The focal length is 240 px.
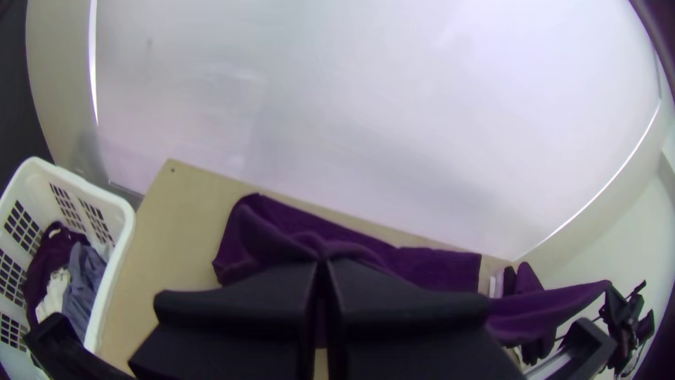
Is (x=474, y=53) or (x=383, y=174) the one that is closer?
(x=474, y=53)

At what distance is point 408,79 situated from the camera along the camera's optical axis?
1.309 feet

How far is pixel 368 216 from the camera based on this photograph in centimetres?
70.4

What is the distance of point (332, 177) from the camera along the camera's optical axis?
1.968ft

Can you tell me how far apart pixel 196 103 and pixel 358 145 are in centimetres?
37.2

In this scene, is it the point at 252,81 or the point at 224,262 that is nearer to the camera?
the point at 224,262

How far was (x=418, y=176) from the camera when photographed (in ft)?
1.894

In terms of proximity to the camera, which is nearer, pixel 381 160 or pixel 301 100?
pixel 301 100

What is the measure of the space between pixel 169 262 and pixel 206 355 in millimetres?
341

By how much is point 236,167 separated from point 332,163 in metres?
0.244

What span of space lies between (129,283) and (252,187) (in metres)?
0.284

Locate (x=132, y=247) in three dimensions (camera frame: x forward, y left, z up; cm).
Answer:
(28.3, 28.8, -8.1)

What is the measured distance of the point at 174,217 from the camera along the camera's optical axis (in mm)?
347

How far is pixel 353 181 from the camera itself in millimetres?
606

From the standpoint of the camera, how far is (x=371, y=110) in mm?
457

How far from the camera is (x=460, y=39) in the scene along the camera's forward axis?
0.320m

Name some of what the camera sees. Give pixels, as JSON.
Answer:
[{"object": "white basket", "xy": [115, 264]}]

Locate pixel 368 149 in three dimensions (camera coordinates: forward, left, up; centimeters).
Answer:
(53.0, -10.6, 10.1)
